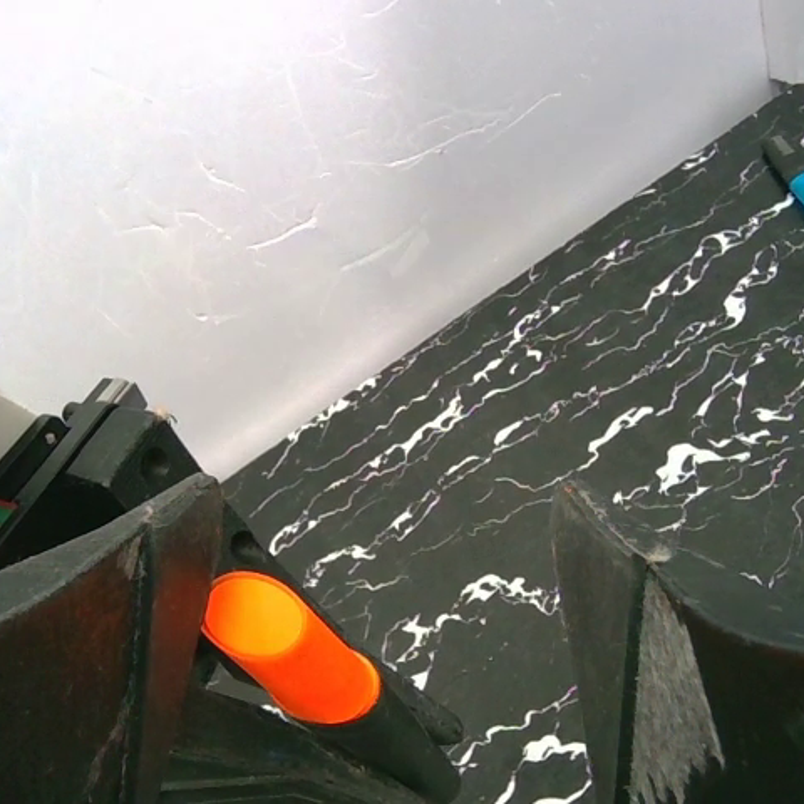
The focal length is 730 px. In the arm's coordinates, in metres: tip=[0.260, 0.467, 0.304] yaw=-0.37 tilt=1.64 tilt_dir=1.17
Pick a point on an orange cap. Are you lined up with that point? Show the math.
Orange cap: at (265, 627)
Going straight down, the gripper lands: below the image
Gap right in the image ≈ -0.028 m
Gap up in the image ≈ -0.021 m (as if seen from straight overhead; perspective puts the point's pixel above the landing spot)
Image right, in the arm's axes = (cos(yaw), sin(yaw)) = (cos(-0.37), sin(-0.37)) = (0.932, -0.362)
Image up, in the arm's axes = (-sin(yaw), cos(yaw)) = (0.362, 0.932)
Move = gap right * image right + gap up * image up = -0.028 * (0.932, -0.362) + (-0.021) * (0.362, 0.932) = (-0.034, -0.009) m
New position = tip + move = (0.260, 0.467) + (-0.034, -0.009) = (0.226, 0.458) m
Length of the move = sqrt((-0.034)^2 + (-0.009)^2) = 0.035 m
Lined up (within 0.02 m)? 0.035 >= 0.02, so no
